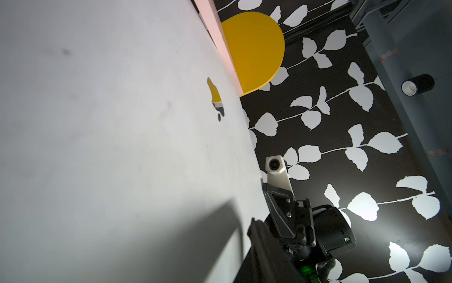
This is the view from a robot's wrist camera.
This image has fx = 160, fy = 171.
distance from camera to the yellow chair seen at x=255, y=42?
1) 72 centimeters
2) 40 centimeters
2
